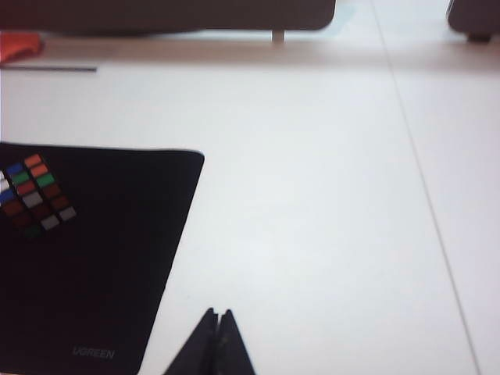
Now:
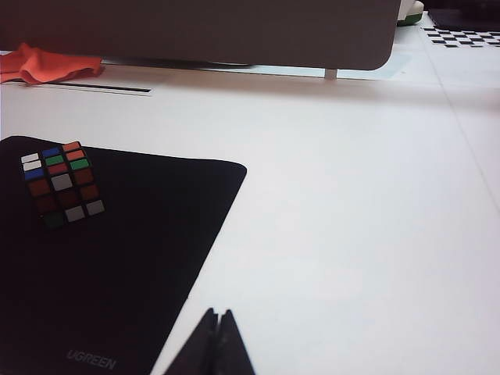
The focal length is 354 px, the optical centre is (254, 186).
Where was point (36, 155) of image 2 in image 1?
[1, 173]
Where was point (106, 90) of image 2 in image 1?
[50, 72]
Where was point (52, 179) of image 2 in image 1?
[23, 198]
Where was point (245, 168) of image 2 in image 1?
[202, 155]
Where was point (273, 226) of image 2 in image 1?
[233, 213]
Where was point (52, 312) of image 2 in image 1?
[50, 318]
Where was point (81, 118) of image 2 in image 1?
[32, 110]
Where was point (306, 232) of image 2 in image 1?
[261, 216]
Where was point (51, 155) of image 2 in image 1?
[16, 173]
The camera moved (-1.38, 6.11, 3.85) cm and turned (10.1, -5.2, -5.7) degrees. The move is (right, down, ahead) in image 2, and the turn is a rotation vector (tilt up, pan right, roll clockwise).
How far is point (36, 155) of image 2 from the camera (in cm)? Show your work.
Same point in image 1: (1, 173)
Lens distortion: small
Corrected for the turn = (1, 173) rotated by (-10.1, 5.2, 5.7) degrees = (45, 212)
Disparity in y = 212 − 155 = 57 px
Pixels from centre = 212 − 186 = 26 px
Depth = (focal length × move down − pixels from centre × move ahead) / disparity = (354 × 6.11 − 26 × 3.85) / 57 = (2162.94 − 100.1) / 57 = 2062.84 / 57 = 36.2 cm
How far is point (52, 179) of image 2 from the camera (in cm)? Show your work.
Same point in image 1: (23, 198)
Lens distortion: small
Corrected for the turn = (23, 198) rotated by (-10.1, 5.2, 5.7) degrees = (60, 238)
Disparity in y = 238 − 179 = 59 px
Pixels from centre = 238 − 186 = 52 px
Depth = (focal length × move down − pixels from centre × move ahead) / disparity = (354 × 6.11 − 52 × 3.85) / 59 = (2162.94 − 200.2) / 59 = 1962.74 / 59 = 33.3 cm
